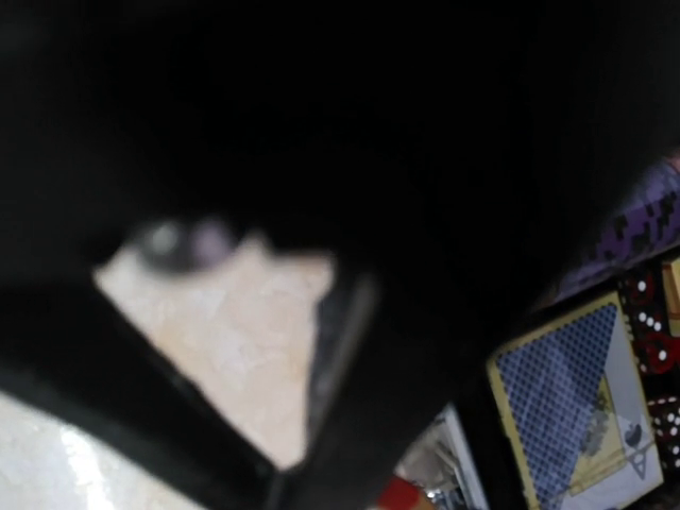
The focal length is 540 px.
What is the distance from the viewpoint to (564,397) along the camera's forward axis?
0.641 ft

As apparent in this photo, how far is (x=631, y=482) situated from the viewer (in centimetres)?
20.0

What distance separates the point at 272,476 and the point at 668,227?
0.185 meters

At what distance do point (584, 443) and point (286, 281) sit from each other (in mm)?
134

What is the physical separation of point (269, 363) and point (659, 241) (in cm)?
15.6

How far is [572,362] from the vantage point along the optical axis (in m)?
0.196

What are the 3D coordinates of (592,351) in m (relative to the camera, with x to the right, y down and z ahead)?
(0.101, 0.037, 0.198)

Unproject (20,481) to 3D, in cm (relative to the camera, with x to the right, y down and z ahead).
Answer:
(-12.1, 8.7, 18.3)

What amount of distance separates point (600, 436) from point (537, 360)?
45mm

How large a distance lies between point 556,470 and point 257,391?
0.120 meters

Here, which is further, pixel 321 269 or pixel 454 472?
pixel 321 269

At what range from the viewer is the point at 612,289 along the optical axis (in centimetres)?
20.2

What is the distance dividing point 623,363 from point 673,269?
0.048 meters

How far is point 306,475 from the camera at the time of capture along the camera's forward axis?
2.46 inches

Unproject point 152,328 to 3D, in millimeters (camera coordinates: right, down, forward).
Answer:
(-68, 27, 194)

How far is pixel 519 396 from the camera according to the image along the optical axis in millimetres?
192

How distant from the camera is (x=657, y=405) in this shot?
0.211 m

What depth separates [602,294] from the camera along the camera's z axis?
201mm

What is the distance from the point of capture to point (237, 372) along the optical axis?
19.9cm
